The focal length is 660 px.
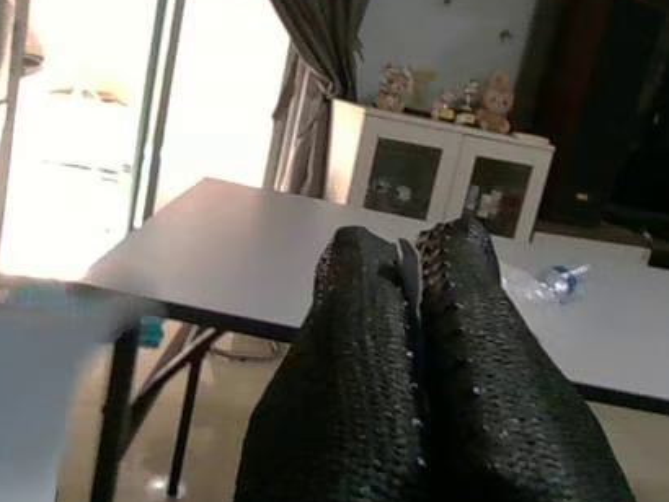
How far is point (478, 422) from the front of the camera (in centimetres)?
6.0

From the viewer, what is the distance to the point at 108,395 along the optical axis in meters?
0.762

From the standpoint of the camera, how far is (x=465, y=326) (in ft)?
0.228

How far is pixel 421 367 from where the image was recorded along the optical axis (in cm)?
6.8

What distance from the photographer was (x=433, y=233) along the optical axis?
0.309 ft

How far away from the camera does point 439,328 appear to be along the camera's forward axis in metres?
0.072

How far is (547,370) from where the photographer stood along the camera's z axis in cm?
6.7

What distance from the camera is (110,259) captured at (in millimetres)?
763

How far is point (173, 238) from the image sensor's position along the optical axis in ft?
2.900
